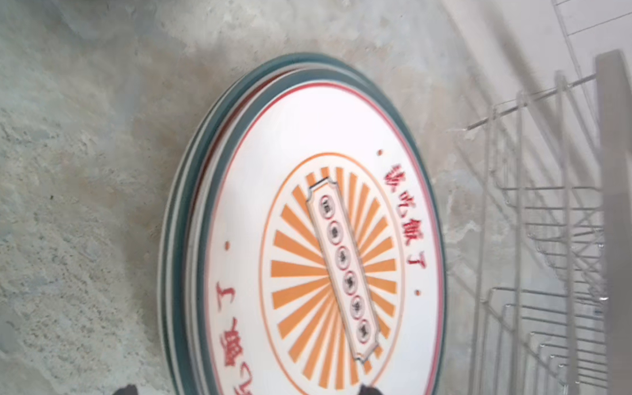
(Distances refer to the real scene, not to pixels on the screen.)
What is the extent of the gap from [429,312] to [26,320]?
21.5 centimetres

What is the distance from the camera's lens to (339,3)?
264 mm

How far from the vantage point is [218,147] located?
0.134 meters

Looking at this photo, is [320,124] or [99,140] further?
[320,124]

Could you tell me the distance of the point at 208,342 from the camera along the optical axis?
127mm

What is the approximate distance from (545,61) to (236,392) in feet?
1.596

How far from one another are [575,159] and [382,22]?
1.300ft

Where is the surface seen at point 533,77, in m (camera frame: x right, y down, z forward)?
(0.243, -0.131, 0.498)

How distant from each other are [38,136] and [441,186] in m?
0.306

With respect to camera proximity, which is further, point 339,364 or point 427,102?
point 427,102

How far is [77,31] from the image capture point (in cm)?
12.9

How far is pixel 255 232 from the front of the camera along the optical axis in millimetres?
161

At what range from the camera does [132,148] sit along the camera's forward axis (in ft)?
0.465

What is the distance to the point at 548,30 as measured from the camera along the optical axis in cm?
45.2

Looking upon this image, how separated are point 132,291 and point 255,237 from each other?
5.2cm

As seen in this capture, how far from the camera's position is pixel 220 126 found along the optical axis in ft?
0.451

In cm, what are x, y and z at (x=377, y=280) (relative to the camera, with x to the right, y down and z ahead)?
(3.1, 4.4, 22.7)

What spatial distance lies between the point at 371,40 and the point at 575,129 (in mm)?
369

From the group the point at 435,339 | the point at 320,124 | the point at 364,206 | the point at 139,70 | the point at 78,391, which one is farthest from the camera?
the point at 435,339

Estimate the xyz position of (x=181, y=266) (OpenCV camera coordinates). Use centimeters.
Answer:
(-4.5, 2.2, 12.2)

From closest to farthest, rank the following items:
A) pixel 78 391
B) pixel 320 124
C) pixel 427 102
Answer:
pixel 78 391 < pixel 320 124 < pixel 427 102

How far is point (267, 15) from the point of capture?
209 mm

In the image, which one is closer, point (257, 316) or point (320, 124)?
point (257, 316)
